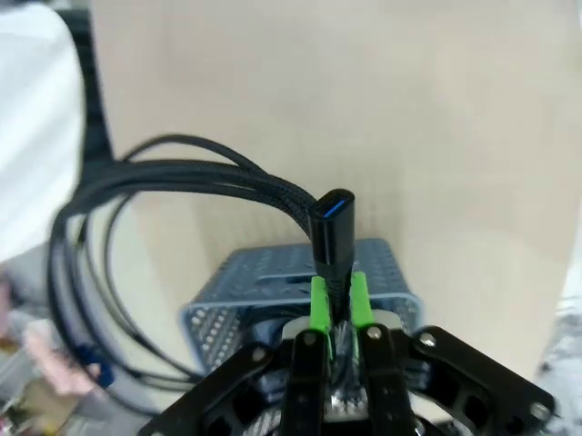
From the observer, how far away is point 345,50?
0.298m

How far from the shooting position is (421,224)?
1.180 feet

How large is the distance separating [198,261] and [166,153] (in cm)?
14.3

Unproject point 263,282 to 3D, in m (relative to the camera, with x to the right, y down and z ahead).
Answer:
(-0.027, 0.057, 0.310)

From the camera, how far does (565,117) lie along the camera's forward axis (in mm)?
284

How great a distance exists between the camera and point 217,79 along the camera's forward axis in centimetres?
32.3

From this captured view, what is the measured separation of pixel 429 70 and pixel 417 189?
130mm

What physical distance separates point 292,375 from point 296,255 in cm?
26.6

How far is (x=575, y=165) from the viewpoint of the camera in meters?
0.303

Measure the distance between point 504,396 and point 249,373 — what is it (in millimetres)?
78

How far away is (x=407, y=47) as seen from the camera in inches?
11.34

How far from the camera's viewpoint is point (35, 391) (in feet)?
6.645

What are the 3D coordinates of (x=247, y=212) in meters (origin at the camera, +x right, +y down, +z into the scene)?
(-0.051, -0.013, 0.378)

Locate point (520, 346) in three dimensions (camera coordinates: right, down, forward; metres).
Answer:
(0.367, 0.199, 0.414)

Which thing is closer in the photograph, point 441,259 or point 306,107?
point 306,107

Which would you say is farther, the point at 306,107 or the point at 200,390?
the point at 306,107

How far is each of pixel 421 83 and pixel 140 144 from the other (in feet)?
1.064

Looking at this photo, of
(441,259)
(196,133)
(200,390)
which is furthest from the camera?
(441,259)

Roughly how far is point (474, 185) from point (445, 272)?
115mm

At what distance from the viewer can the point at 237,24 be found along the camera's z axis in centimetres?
29.7

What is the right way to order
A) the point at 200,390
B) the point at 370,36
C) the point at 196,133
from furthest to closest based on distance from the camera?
the point at 196,133 > the point at 370,36 > the point at 200,390

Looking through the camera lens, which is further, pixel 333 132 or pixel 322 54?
pixel 333 132

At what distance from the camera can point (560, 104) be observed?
0.279 metres
